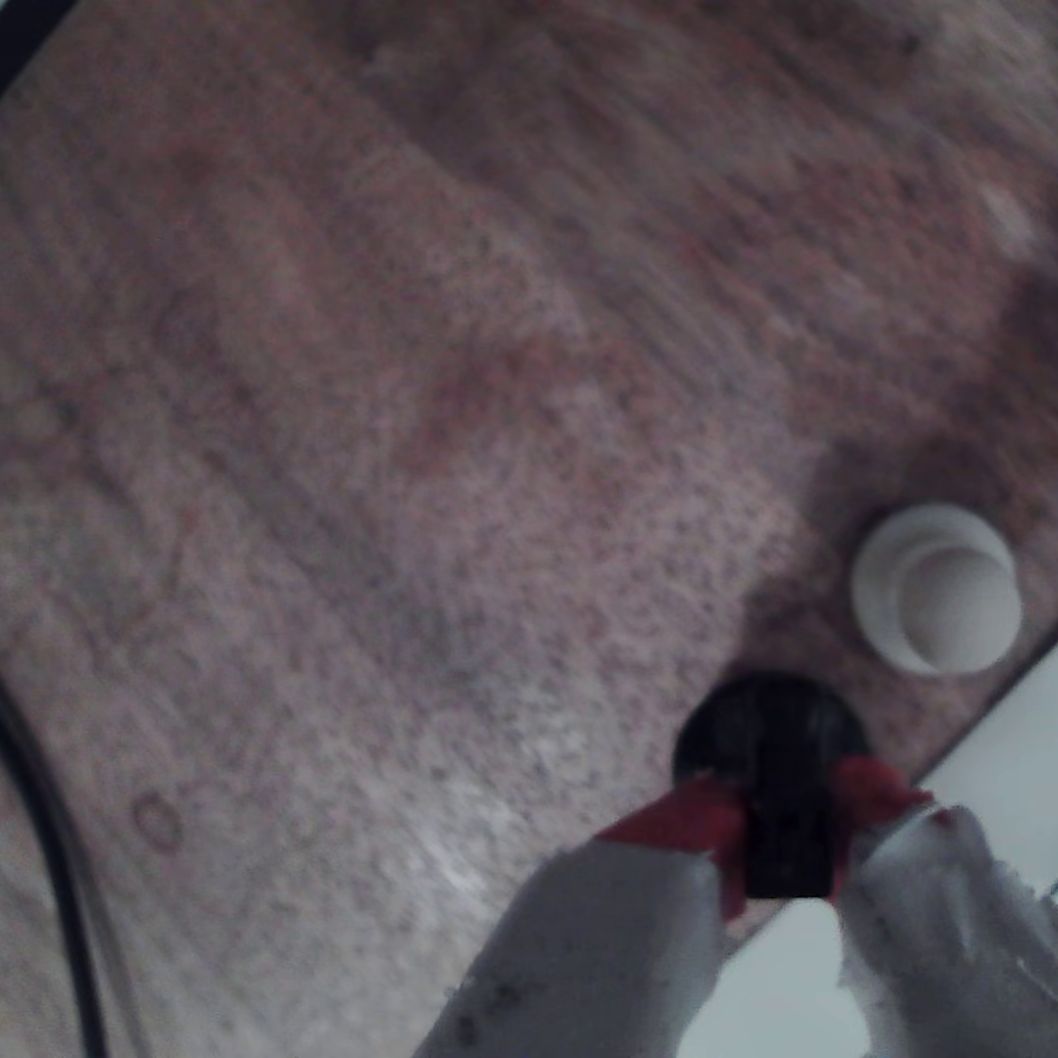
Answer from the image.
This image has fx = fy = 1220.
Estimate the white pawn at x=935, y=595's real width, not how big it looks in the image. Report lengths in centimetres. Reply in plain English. The width across the white pawn at x=935, y=595 works out to 1.9 centimetres.
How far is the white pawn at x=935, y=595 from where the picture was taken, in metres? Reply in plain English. Measured from the camera, the white pawn at x=935, y=595 is 0.127 metres away.
